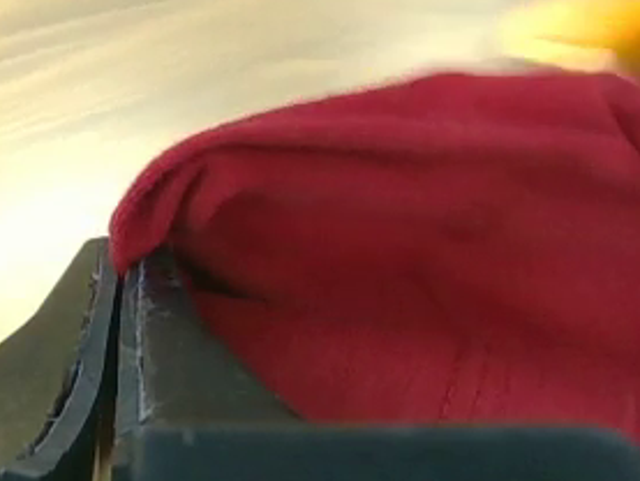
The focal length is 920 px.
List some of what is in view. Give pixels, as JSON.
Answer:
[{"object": "dark red t-shirt", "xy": [525, 248]}]

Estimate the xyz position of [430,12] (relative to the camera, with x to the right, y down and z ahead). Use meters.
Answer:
(0.050, -0.105, 0.425)

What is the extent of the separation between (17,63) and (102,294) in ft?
1.222

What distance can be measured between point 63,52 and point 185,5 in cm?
6.8

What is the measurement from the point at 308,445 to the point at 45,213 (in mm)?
442

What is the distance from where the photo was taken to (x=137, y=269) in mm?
123

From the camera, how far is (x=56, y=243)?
1.490 ft

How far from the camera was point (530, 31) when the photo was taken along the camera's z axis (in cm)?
42.2

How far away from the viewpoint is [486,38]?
424 mm

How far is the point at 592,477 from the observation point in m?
0.036

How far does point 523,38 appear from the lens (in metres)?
0.423

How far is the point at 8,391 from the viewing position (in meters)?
0.082

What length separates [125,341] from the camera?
0.098 metres

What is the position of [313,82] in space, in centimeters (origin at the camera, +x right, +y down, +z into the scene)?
(-0.4, -7.5, 43.2)
